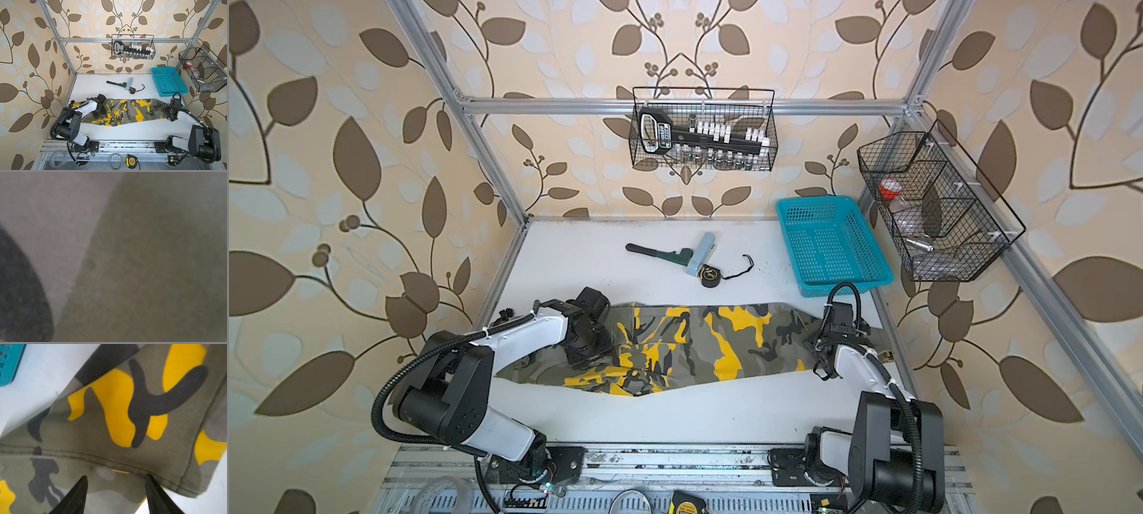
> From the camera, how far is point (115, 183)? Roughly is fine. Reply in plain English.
The distance between the lens and point (115, 183) is 61 mm.
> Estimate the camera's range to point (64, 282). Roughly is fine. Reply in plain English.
The image puts point (64, 282) at a depth of 70 mm.
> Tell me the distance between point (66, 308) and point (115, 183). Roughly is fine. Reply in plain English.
The 3D distance between point (66, 308) and point (115, 183) comes to 46 mm.
